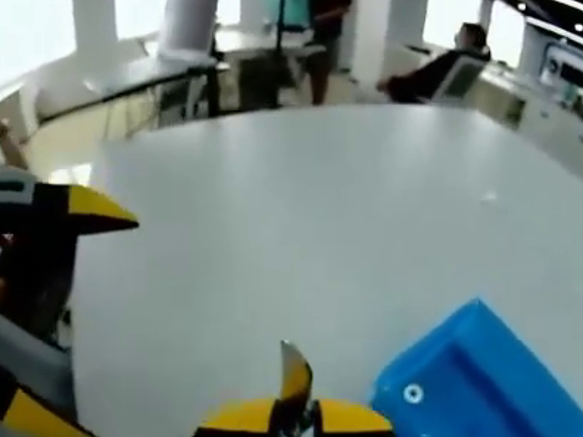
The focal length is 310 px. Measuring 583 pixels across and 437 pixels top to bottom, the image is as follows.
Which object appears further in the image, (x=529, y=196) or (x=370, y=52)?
(x=370, y=52)

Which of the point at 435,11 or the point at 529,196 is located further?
the point at 435,11

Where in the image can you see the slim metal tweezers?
(293, 377)

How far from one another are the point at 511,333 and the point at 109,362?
1.087 ft

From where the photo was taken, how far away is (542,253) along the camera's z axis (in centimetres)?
35.0

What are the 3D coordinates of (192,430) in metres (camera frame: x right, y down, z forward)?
(-0.072, 0.151, 0.178)

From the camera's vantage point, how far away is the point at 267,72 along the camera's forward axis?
216.2 centimetres

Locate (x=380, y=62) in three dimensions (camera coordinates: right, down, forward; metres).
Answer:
(1.065, -1.912, 3.348)

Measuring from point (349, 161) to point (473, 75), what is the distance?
1.511 m

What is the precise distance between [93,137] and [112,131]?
231 mm

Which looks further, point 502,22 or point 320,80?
point 502,22

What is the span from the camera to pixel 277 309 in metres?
0.271

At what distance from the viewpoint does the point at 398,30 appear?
3085 millimetres

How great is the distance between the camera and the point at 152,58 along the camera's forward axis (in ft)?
2.521

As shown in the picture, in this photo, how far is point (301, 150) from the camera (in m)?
0.525

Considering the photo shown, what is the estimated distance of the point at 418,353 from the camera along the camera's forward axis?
7.69 inches

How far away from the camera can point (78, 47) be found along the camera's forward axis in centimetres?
273.3

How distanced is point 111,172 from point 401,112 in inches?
27.36
